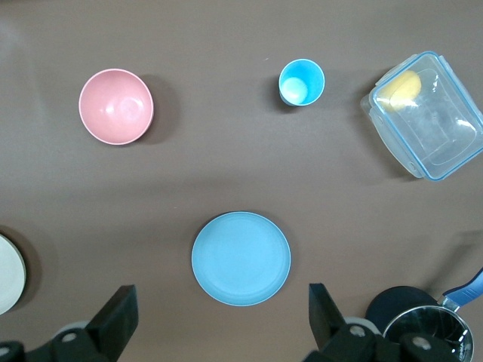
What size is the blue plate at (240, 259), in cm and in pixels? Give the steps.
Physical size ≈ 20.2 cm
Edges: (192, 259), (290, 259)
Size in pixels = 290 − 192 = 98 px
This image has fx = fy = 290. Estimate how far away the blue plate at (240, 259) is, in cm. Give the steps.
Distance from the camera = focal length × physical size ÷ size in pixels = 290 × 20.2 ÷ 98 = 59.8 cm
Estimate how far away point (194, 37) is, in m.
0.550
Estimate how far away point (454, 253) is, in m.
0.593
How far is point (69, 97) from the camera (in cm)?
57.1
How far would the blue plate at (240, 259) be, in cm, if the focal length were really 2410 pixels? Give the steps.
Distance from the camera = focal length × physical size ÷ size in pixels = 2410 × 20.2 ÷ 98 = 496.8 cm
